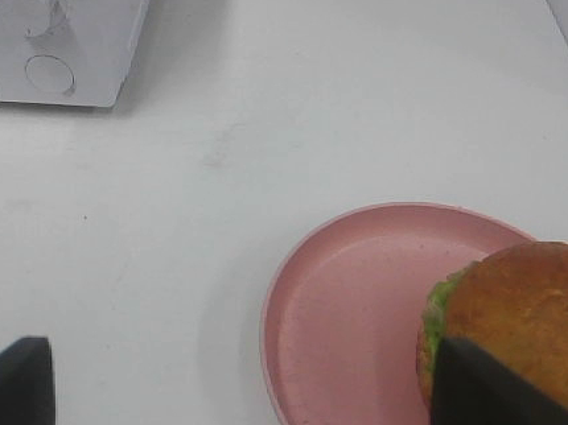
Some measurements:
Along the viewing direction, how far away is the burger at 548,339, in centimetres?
28.1 cm.
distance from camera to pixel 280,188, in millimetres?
490 mm.
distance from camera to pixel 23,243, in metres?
0.442 m.
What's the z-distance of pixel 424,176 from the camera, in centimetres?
50.7 cm.
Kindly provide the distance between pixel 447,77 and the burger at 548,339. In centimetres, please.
35.7 cm.
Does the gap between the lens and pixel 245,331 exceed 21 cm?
Yes.
